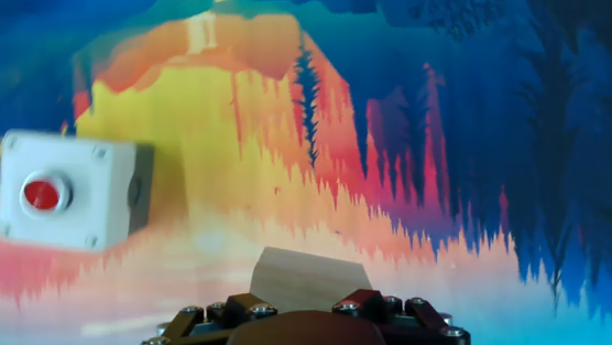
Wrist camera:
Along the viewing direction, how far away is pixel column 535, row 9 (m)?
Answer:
0.383 m.
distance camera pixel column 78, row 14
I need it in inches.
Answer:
15.7 in.
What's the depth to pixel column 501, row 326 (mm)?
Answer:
404 mm.
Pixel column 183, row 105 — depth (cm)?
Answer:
40.0 cm.
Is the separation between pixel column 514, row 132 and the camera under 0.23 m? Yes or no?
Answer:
No.
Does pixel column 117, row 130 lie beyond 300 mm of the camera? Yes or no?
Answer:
Yes.
